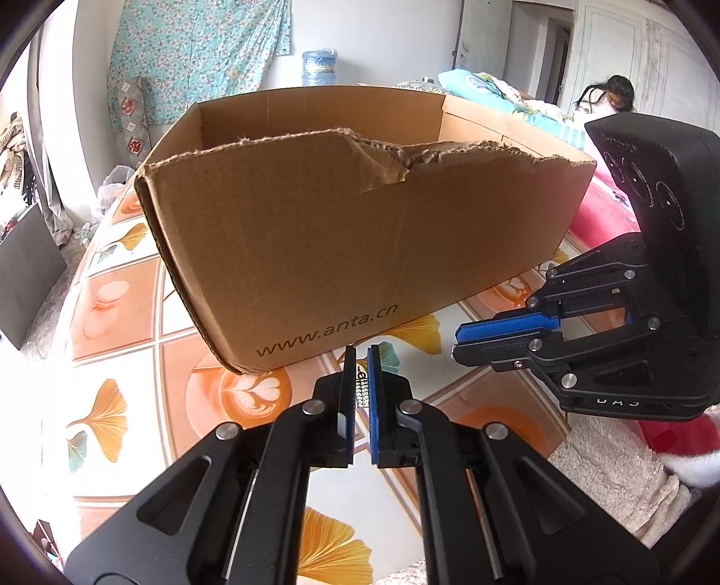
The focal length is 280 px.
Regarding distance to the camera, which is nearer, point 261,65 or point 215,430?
point 215,430

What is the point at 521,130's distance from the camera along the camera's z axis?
0.215 meters

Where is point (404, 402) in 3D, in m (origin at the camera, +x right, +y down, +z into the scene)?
(0.013, 0.036, 0.080)

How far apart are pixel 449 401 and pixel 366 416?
4.4 centimetres

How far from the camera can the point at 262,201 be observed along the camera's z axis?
0.072 metres

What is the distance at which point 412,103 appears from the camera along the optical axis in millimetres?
277

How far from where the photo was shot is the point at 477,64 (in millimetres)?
1897

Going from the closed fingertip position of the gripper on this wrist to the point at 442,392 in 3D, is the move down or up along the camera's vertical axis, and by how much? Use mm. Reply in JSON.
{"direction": "down", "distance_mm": 21}

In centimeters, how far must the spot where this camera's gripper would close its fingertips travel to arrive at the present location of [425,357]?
4.1

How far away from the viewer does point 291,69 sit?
150.9 cm

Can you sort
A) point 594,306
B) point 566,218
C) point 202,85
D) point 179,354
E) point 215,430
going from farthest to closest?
point 202,85
point 566,218
point 179,354
point 594,306
point 215,430

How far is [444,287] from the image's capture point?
15.8cm

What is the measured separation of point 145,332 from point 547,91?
13.924ft

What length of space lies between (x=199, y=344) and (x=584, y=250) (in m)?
0.390

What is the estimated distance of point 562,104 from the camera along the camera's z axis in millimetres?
1712

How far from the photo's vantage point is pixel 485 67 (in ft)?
6.394

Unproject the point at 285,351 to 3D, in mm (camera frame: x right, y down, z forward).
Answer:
(-38, 32, 129)

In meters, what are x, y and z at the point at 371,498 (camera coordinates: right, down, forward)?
(0.004, 0.092, 0.094)

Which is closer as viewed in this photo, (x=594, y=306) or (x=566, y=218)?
(x=594, y=306)

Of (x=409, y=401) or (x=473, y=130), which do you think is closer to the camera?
(x=409, y=401)

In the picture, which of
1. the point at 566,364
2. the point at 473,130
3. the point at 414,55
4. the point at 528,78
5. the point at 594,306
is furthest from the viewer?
the point at 528,78

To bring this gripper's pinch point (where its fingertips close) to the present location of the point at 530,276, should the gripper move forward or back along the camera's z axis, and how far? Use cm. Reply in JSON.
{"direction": "forward", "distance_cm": 8.1}

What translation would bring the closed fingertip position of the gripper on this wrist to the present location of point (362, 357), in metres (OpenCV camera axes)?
(0.001, 0.004, 0.017)

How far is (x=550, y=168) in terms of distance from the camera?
12.3 cm

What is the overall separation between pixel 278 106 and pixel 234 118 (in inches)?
1.79

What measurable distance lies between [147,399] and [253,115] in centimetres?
25.4
